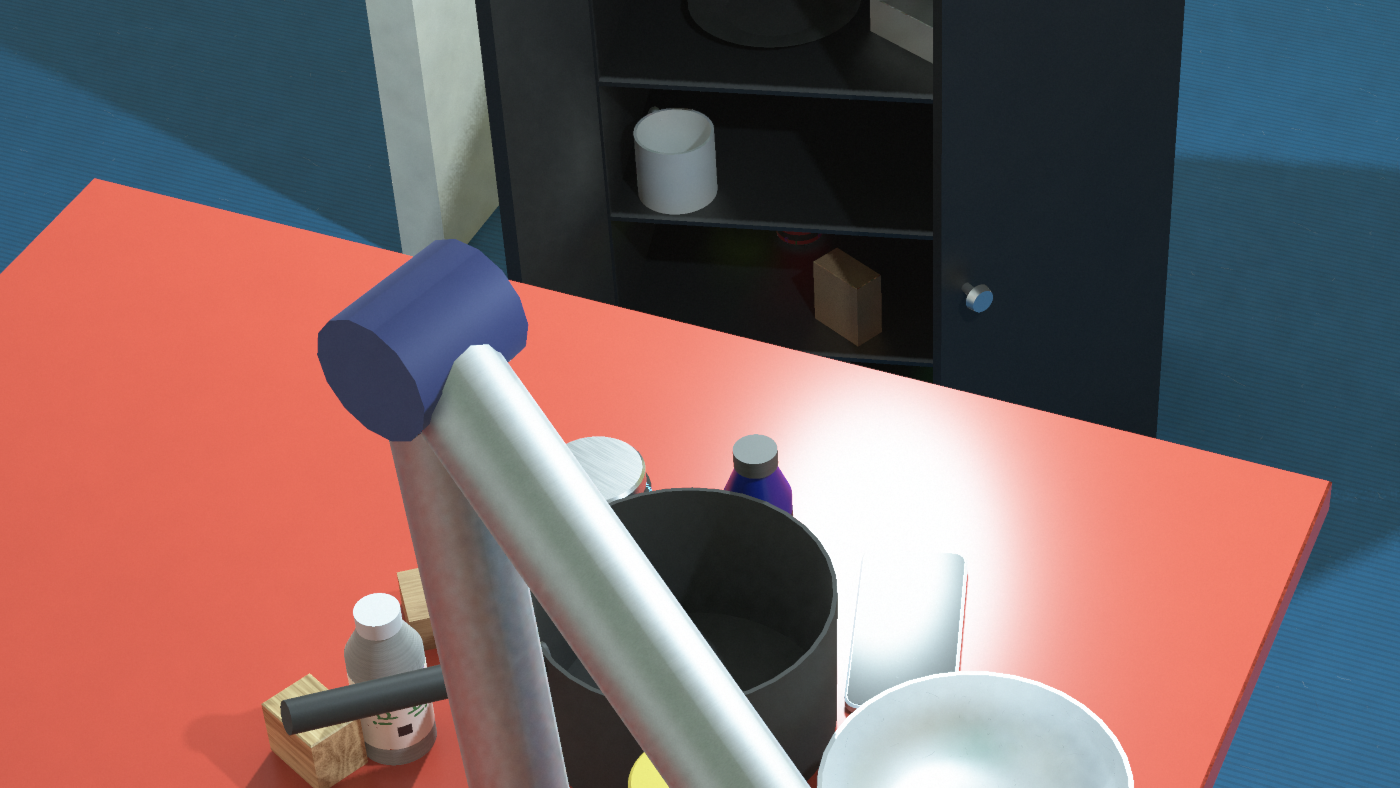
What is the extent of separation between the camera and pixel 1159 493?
210.2cm

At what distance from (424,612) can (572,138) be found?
3.325ft

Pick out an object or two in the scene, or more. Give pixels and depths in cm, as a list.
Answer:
- bottle [386, 657]: 188.5 cm
- block [318, 747]: 190.0 cm

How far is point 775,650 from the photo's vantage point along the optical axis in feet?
6.552

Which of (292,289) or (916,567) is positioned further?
(292,289)

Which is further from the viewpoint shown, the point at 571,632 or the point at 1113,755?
the point at 1113,755

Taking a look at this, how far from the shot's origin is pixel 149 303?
2328 millimetres

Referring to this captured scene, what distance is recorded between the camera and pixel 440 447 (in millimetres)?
1285

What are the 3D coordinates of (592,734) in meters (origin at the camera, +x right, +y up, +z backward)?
(-0.067, -0.214, -1.854)

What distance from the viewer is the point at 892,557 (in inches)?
80.87

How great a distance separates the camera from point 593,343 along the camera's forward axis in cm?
226.2

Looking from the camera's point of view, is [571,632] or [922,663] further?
[922,663]

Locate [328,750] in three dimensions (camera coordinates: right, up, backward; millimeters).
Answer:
(-240, -230, -1908)

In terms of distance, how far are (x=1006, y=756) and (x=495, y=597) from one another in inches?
24.33

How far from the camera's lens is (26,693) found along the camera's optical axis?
200.8 cm

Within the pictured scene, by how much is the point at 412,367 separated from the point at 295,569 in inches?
33.47

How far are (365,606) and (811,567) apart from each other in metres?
0.292

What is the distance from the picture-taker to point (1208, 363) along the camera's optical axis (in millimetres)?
3418
